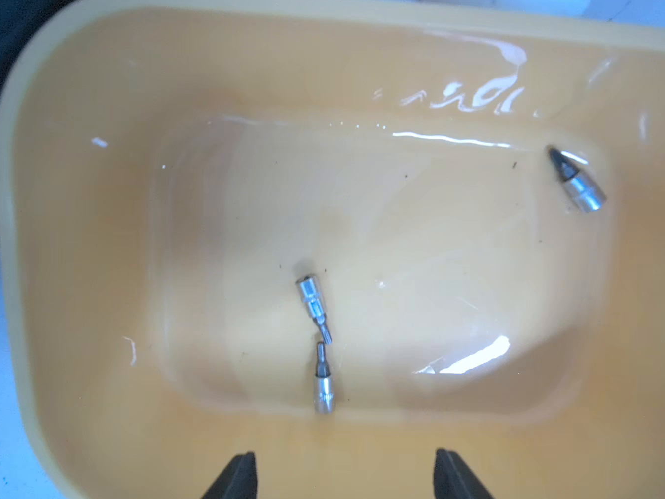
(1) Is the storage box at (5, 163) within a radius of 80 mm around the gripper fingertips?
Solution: no
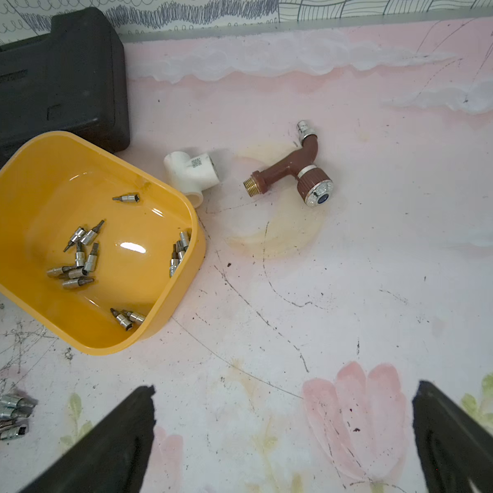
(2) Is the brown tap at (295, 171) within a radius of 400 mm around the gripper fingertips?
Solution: yes
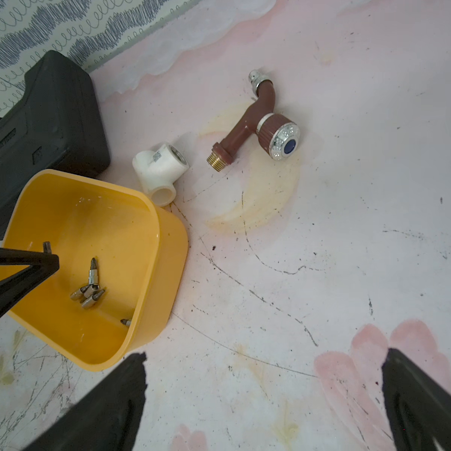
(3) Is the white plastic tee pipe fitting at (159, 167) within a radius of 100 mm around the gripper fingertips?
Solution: no
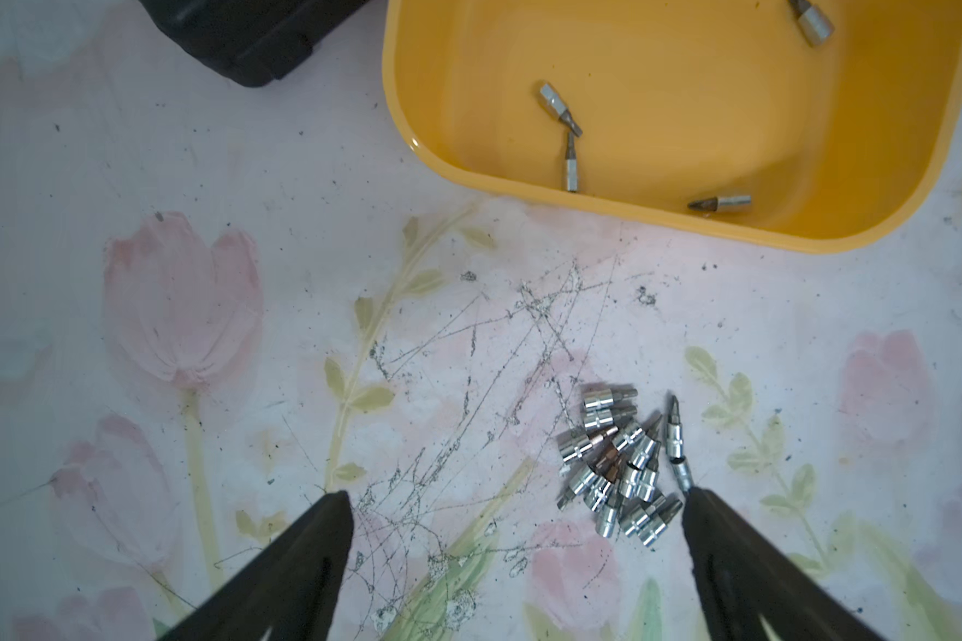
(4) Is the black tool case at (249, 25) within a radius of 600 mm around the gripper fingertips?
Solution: yes
